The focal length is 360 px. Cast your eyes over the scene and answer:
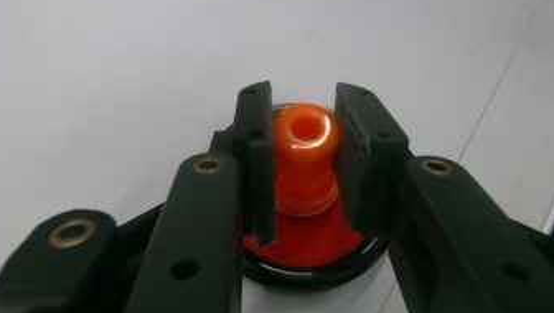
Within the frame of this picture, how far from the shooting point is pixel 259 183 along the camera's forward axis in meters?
0.078

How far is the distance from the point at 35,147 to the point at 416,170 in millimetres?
139

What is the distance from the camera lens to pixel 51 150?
0.138 m

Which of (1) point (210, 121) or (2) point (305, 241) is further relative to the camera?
(1) point (210, 121)

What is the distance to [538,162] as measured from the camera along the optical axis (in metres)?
0.142

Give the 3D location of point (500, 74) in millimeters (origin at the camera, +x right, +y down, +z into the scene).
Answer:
(105, -38, 165)

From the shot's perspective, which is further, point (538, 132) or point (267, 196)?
point (538, 132)

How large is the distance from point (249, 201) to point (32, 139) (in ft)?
0.362

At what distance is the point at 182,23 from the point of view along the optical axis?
175 mm

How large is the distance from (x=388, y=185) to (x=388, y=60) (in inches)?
4.11

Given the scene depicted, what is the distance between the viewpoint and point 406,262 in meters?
0.073

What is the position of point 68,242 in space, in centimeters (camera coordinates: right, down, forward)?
(-3.3, 1.4, 5.7)

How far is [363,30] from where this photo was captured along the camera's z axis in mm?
177

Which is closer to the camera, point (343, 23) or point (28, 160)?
point (28, 160)

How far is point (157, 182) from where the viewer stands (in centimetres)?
13.4

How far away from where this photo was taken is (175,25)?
0.174 metres

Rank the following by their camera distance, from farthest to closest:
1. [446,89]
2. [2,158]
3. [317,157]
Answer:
[446,89] → [2,158] → [317,157]

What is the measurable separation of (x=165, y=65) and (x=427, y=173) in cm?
12.9

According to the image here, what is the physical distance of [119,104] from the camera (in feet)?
0.492

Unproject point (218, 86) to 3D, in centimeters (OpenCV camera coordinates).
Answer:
(-2.6, -3.1, 15.6)

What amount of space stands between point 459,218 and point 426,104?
0.350 ft

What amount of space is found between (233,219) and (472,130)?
12.8cm

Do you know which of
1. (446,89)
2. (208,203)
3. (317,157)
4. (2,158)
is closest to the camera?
(208,203)
